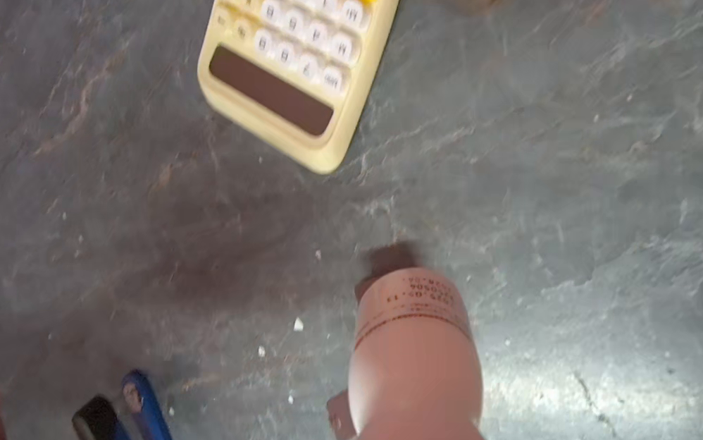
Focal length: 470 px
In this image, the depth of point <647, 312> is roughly 24.1 cm.
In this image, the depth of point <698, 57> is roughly 21.1 cm.
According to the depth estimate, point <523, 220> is 27.0 cm from the camera.
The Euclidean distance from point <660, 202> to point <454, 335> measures 17.8 cm.
